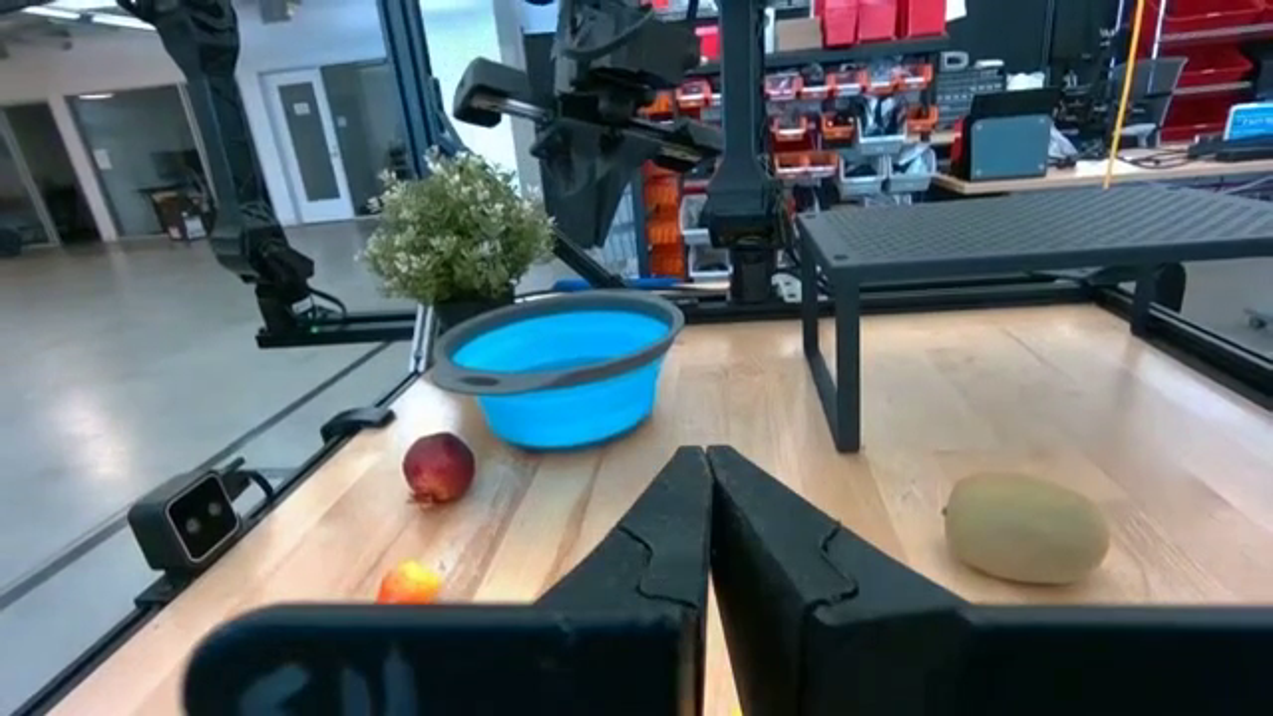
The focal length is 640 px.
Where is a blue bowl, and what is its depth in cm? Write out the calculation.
Position in the image: (577, 404)
Opposite edges: (452, 390), (662, 357)
Span in the image = √((662 - 452)² + (390 - 357)²) = 213 px
True span ≈ 14.9 cm
Distance from the camera = focal length · true span / span in the image = 640 · 14.9 / 213 = 44.8 cm
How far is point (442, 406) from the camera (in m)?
0.602
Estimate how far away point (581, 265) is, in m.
0.749
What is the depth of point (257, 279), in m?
0.788
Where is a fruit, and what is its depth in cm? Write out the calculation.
Position in the image: (1027, 530)
Opposite edges: (1013, 579), (1038, 480)
Span in the image = √((1038 - 1013)² + (579 - 480)²) = 102 px
True span ≈ 5.0 cm
Distance from the camera = focal length · true span / span in the image = 640 · 5.0 / 102 = 31.4 cm
